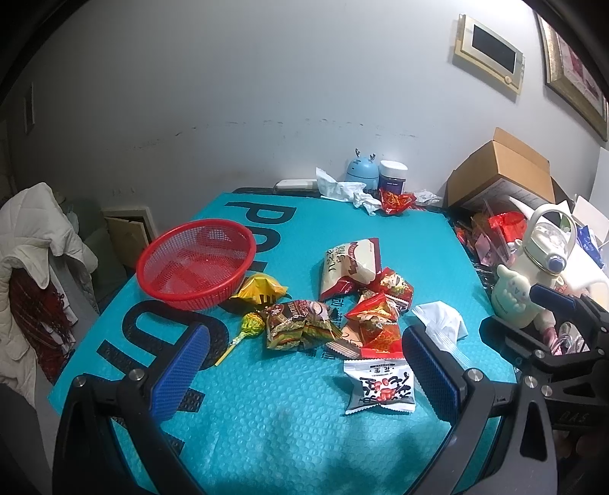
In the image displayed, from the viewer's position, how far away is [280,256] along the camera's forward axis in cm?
38.4

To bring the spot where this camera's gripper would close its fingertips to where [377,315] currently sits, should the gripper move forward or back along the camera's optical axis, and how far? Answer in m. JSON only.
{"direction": "forward", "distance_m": 0.102}

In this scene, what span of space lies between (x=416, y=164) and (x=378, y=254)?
394 mm

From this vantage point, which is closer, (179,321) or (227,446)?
(227,446)

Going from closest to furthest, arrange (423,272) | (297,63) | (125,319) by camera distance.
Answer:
(125,319) → (423,272) → (297,63)

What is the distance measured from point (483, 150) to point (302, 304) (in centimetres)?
49.4

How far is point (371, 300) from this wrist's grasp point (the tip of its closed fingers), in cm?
14.0

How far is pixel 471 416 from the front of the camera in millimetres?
43

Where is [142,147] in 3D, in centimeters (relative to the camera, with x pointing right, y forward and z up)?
(-58.0, 62.7, 40.1)

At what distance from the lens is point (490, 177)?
1.133ft

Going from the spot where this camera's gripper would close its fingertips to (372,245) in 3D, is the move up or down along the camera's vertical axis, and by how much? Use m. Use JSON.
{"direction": "up", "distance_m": 0.053}

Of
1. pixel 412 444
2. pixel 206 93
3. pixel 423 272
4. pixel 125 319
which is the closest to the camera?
pixel 412 444

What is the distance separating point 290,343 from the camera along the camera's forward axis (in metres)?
0.23

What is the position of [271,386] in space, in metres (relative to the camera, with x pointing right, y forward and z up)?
(-0.033, 0.213, -0.132)

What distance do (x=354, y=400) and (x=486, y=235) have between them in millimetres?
418

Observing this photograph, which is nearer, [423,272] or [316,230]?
[423,272]

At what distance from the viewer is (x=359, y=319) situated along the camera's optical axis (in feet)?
0.77

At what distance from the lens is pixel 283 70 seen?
45.4 centimetres

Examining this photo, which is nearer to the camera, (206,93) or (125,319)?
(125,319)

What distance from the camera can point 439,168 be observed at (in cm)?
53.4

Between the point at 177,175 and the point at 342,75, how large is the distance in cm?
60.3

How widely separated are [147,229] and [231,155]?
1.766ft

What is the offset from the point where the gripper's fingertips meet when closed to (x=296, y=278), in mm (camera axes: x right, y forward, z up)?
(-10, 211, 4)

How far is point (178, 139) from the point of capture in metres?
0.60

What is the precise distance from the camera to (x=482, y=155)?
0.36 m

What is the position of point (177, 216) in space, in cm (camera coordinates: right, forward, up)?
(-47.8, 78.8, 15.8)

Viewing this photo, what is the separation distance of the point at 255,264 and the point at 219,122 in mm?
476
